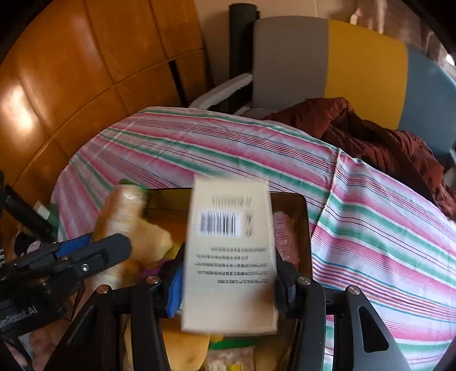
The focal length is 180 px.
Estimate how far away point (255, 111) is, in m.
0.820
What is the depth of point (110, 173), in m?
0.388
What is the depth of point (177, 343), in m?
0.104
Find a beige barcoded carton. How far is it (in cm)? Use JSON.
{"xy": [229, 251], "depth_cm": 9.5}
